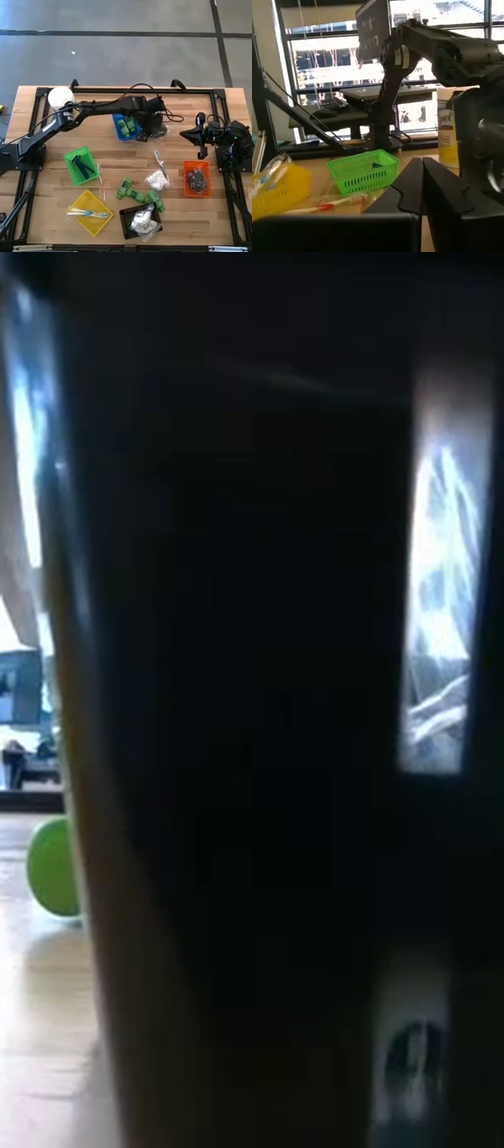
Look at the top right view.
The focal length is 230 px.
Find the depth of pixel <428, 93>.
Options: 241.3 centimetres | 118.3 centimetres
118.3 centimetres
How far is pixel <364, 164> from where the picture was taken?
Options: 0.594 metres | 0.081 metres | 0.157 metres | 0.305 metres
0.594 metres
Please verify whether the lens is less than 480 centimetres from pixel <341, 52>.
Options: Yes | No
Yes
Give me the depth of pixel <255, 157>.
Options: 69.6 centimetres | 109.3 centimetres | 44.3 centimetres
69.6 centimetres
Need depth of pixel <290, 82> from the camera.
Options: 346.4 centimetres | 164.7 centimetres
346.4 centimetres
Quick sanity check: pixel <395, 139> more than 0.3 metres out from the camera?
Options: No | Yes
Yes
